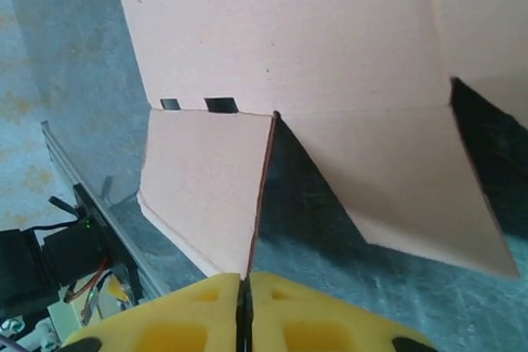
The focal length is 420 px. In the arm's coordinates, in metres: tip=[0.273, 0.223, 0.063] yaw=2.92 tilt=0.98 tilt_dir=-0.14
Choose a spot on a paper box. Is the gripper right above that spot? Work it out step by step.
Paper box: at (325, 2)
Spot straight below the gripper: (389, 212)
Gap right in the picture ~ -0.018 m
Gap up in the picture ~ 0.055 m
Picture right, in the arm's axes = (cos(yaw), sin(yaw)) = (cos(2.92), sin(2.92)) = (-0.976, 0.220)
Picture up, in the arm's axes = (-sin(yaw), cos(yaw)) = (-0.220, -0.976)
Move = gap right * picture right + gap up * picture up = -0.018 * (-0.976, 0.220) + 0.055 * (-0.220, -0.976) = (0.005, -0.058) m
Goal = tip + move = (0.273, 0.223) + (0.005, -0.058) = (0.278, 0.165) m
Length of the move = sqrt(0.005**2 + (-0.058)**2) = 0.058 m
Lined up (within 0.02 m)? 0.058 >= 0.02, so no
